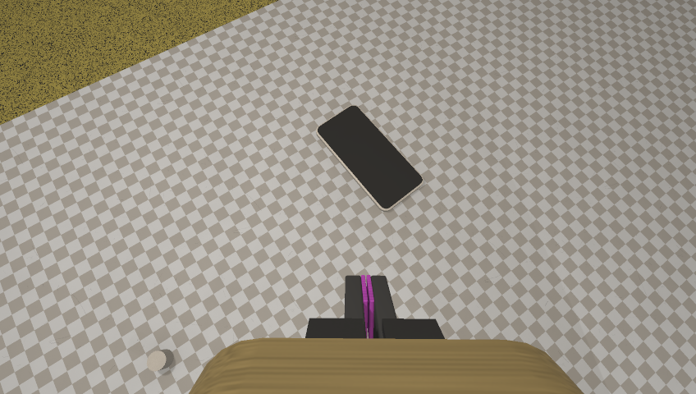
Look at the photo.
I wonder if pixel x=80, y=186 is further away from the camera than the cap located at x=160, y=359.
yep
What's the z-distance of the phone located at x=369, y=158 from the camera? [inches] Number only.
18
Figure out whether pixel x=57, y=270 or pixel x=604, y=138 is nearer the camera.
pixel x=57, y=270
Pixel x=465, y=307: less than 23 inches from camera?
yep
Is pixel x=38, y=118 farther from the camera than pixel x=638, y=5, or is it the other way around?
pixel x=638, y=5
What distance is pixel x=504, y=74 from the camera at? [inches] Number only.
20
